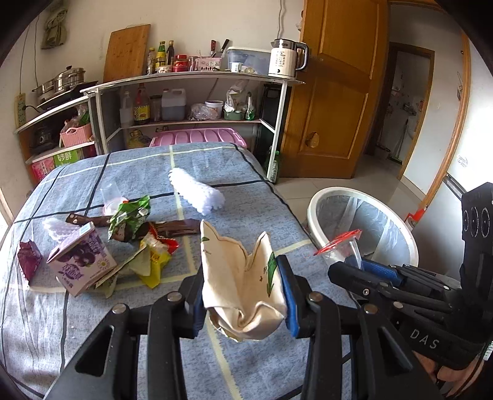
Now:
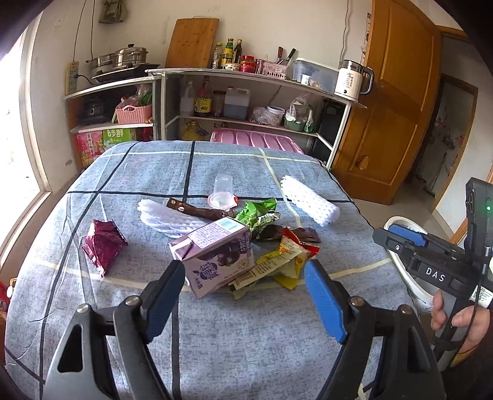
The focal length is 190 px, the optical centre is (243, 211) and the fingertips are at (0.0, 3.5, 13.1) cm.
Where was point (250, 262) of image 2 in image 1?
[110, 261]
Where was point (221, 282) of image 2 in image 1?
[88, 282]
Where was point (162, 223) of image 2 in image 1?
[59, 236]
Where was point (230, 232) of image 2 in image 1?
[80, 235]
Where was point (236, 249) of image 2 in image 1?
[89, 250]
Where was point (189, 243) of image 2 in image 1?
[56, 249]
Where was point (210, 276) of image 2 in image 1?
[76, 276]
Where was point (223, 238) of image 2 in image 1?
[73, 241]
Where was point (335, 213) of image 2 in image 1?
[217, 198]
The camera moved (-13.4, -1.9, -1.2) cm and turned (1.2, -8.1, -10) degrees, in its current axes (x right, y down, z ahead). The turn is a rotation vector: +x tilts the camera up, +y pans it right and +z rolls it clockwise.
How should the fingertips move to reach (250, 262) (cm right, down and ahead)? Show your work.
Same point in image 1: (110, 261)
Lens distortion: too large to triangulate
Depth by eye ≈ 19.0 cm
Right of the camera = (x - centre x) · depth / focal length = (250 - 243) · 19.0 / 190 = 0.7 cm
Down from the camera = (y - centre y) · depth / focal length = (262 - 211) · 19.0 / 190 = 5.1 cm
Offset = (right, down, depth) - fingertips = (0.7, 5.1, 19.0) - (0.0, 3.5, 13.1) = (0.7, 1.6, 5.9) cm
Would closing now pinch that exact spot? no
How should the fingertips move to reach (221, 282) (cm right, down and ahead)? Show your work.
Same point in image 1: (88, 282)
Lens distortion: too large to triangulate
Depth by eye ≈ 17.4 cm
Right of the camera ≈ -2.2 cm
Down from the camera ≈ 6.8 cm
Offset = (right, down, depth) - fingertips = (-2.2, 6.8, 17.4) - (0.0, 3.5, 13.1) = (-2.2, 3.3, 4.3) cm
Would closing now pinch that exact spot? no
